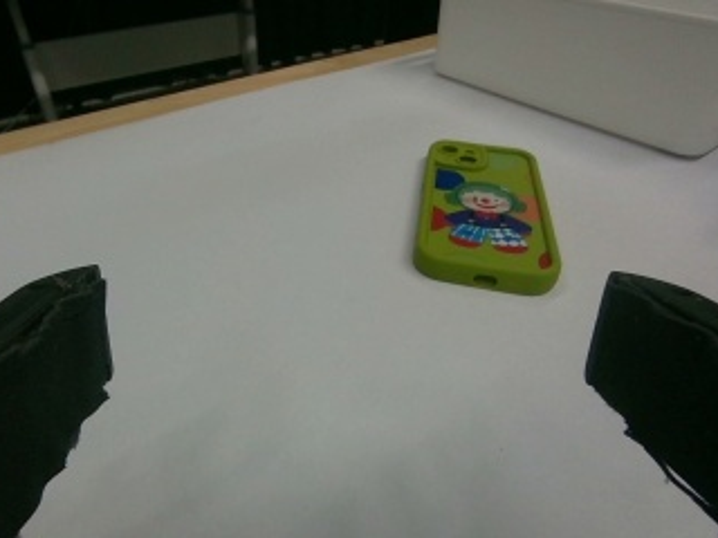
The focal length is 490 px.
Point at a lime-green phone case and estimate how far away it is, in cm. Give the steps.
Pixel: (485, 240)
Edges: (422, 207), (553, 226)
Size in the image = √((553 − 422)² + (226 − 207)²) = 132 px
True size ≈ 7.5 cm
Depth = focal length × true size / size in the image = 490 × 7.5 / 132 = 27.8 cm
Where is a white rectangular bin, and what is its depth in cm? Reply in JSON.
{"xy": [654, 70], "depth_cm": 35.4}
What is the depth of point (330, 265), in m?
0.273
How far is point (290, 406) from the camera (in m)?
0.203
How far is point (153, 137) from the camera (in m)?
0.401
